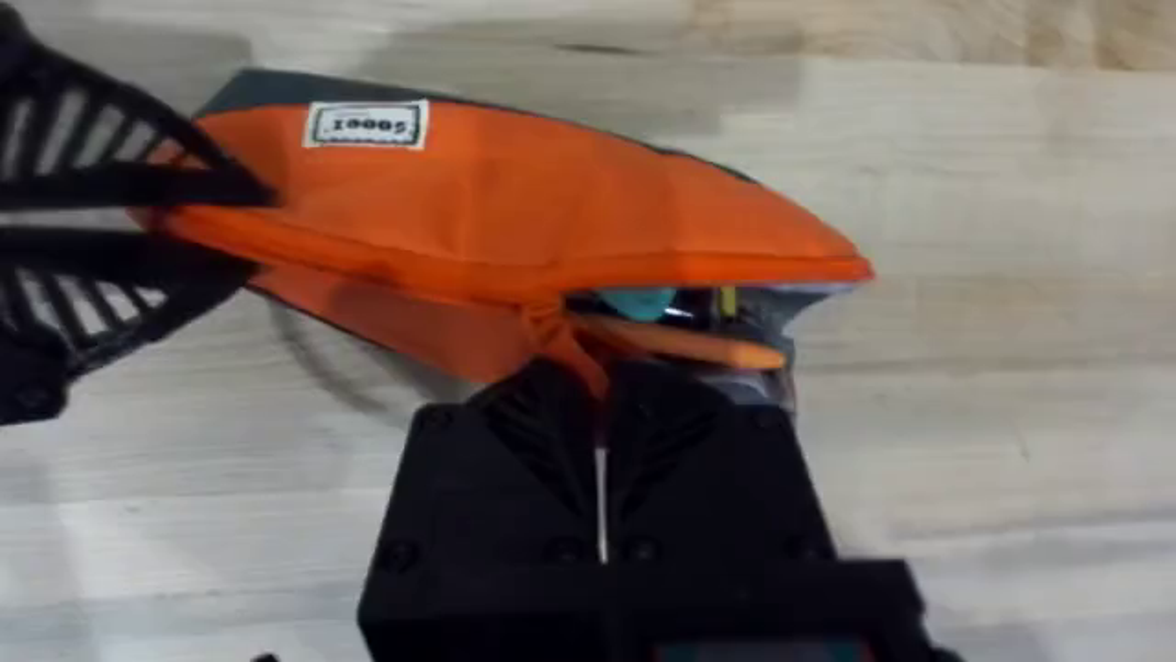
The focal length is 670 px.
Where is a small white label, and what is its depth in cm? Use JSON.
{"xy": [381, 122], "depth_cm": 21.1}
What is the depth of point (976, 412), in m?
0.324
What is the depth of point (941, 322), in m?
0.309
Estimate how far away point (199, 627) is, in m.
0.293
